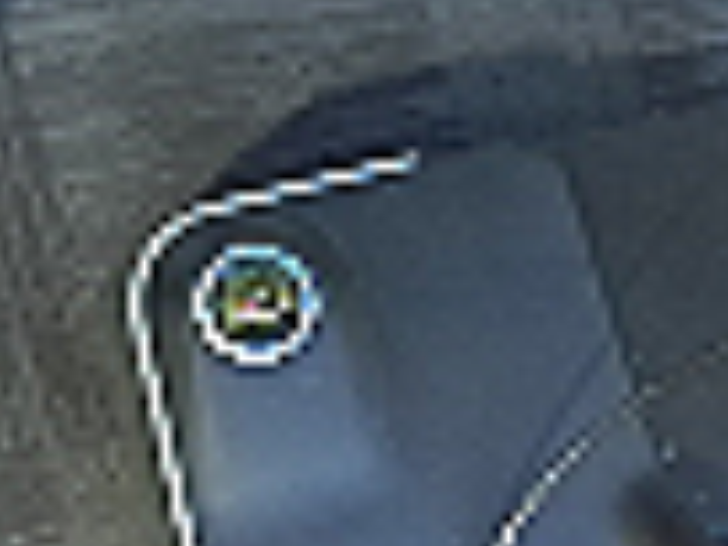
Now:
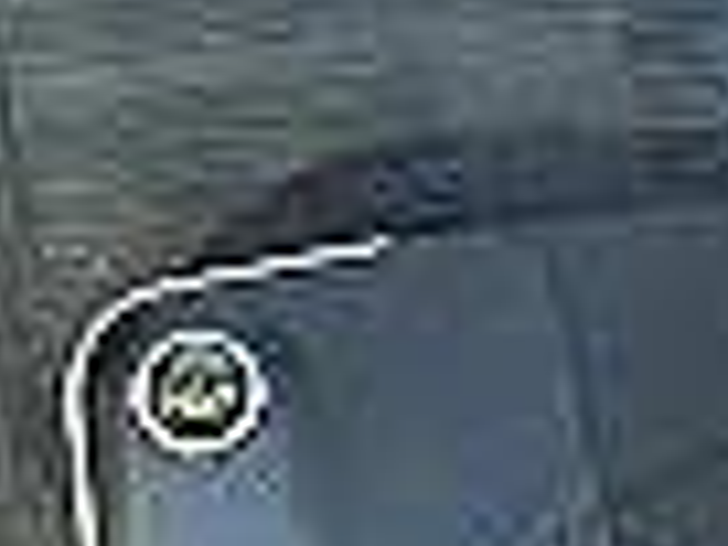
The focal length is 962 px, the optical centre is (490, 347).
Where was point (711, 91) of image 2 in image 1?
[688, 13]
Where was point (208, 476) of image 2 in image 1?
[273, 381]
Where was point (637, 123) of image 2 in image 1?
[619, 47]
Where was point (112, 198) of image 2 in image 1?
[120, 139]
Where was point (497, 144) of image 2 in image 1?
[488, 72]
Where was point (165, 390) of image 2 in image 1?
[227, 303]
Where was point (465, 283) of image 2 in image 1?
[493, 193]
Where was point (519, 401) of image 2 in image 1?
[551, 301]
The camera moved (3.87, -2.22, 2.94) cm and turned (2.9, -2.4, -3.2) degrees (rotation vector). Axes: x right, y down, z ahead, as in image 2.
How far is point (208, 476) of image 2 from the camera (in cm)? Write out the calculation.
Same point in image 1: (273, 381)
Lens distortion: small
Corrected for the turn = (273, 381) rotated by (-2.9, 2.4, 3.2) degrees = (312, 418)
Parallax in x = 312 - 208 = 104 px
Pixels from centre = 312 - 490 = -178 px
Depth = (focal length × move right - pixels from centre × move ahead) / parallax = (962 × 3.87 - (-178) × 2.94) / 104 = (3722.94 - (-523.32)) / 104 = 4246.26 / 104 = 40.8 cm
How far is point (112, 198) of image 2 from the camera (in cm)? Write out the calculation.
Same point in image 1: (120, 139)
Lens distortion: small
Corrected for the turn = (120, 139) rotated by (-2.9, 2.4, 3.2) degrees = (179, 173)
Parallax in x = 179 - 112 = 67 px
Pixels from centre = 179 - 490 = -311 px
Depth = (focal length × move right - pixels from centre × move ahead) / parallax = (962 × 3.87 - (-311) × 2.94) / 67 = (3722.94 - (-914.34)) / 67 = 4637.28 / 67 = 69.2 cm
